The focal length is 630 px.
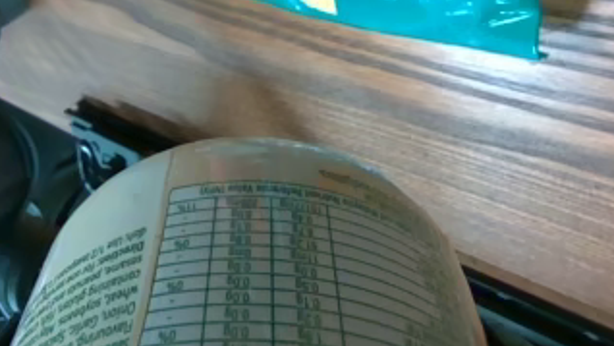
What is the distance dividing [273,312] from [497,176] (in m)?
0.231

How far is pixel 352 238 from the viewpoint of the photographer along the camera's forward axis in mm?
80

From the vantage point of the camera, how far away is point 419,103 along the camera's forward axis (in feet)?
0.932

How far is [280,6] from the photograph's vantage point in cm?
27.5

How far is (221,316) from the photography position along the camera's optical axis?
2.63 inches

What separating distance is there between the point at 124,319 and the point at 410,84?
0.229 m

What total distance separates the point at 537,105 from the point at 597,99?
2.2cm

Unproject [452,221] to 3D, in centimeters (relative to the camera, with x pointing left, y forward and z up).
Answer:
(-7.1, 31.9, -2.3)

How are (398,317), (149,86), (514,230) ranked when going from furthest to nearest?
1. (149,86)
2. (514,230)
3. (398,317)

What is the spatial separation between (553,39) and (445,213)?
117 millimetres

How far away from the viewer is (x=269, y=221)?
7.7 centimetres

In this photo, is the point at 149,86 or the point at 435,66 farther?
the point at 149,86

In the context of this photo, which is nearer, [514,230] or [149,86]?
[514,230]

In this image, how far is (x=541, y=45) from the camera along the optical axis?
0.752ft

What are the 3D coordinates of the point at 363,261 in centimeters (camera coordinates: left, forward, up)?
(-0.7, 7.8, -1.1)

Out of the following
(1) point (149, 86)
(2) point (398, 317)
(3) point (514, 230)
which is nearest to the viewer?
(2) point (398, 317)

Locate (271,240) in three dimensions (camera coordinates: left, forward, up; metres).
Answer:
(0.004, 0.075, -0.008)

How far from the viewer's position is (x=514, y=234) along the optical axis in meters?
0.298

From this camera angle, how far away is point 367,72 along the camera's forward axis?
292 millimetres

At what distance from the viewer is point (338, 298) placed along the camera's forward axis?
72 millimetres

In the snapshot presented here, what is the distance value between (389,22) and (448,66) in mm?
39

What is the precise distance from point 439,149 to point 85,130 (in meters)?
0.322
